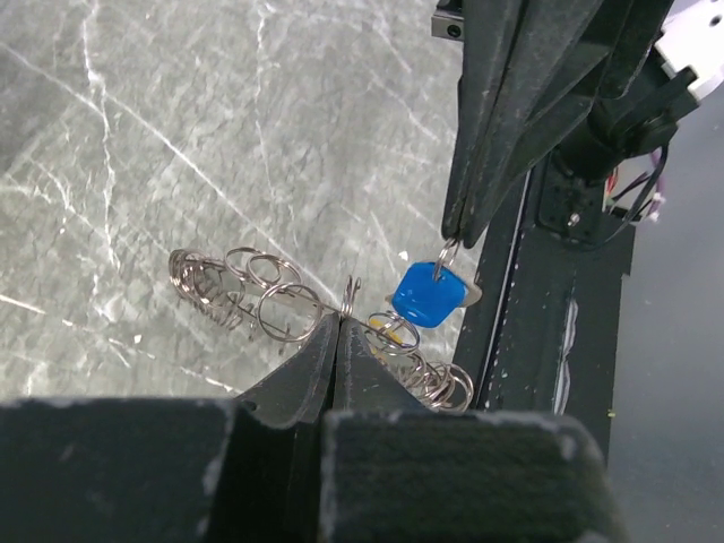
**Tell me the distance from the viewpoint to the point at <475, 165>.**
about 132 millimetres

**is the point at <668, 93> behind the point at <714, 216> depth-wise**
nope

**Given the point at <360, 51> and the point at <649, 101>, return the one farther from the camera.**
the point at <360, 51>

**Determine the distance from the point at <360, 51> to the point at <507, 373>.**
about 399 millimetres

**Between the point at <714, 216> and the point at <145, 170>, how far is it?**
about 627 millimetres

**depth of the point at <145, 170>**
about 417 millimetres

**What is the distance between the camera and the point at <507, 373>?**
about 399 millimetres

